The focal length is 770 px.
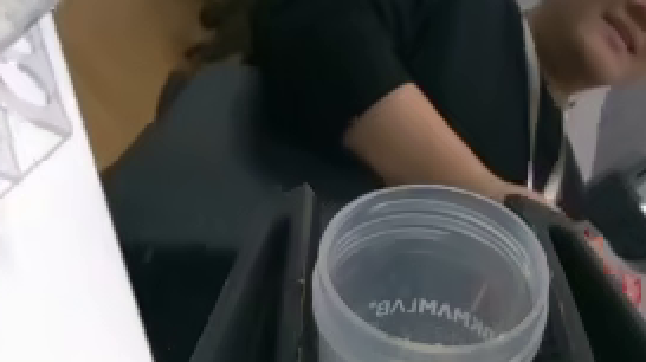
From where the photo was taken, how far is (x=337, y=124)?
29.59 inches

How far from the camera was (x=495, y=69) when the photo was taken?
82.7 centimetres

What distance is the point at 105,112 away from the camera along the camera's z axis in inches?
83.86

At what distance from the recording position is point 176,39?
2879 millimetres

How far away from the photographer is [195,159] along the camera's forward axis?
71.5cm

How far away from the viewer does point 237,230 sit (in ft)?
2.08

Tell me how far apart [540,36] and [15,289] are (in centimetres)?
67.0

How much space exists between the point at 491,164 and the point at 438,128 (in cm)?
10.4

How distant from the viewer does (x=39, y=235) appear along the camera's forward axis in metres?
0.43

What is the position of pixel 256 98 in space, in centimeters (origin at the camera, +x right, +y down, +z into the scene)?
(-6.9, -8.6, 82.9)

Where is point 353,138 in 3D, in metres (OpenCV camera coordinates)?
(0.030, -0.039, 0.744)

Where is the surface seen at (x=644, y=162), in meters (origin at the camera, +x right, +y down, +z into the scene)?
(0.762, -0.043, 1.797)

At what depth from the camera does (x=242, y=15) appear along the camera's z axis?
8.566ft

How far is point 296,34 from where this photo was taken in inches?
29.93

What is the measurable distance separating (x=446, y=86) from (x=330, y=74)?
0.13m

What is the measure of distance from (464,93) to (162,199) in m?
0.34
